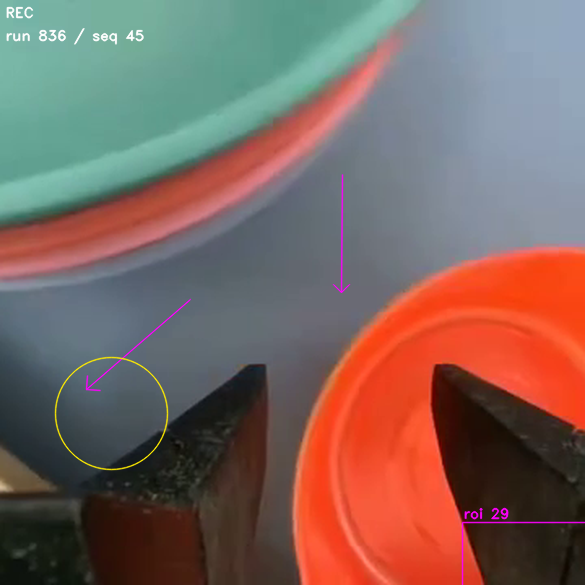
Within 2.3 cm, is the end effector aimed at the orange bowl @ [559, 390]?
No

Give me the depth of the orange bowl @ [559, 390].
14 cm, roughly.

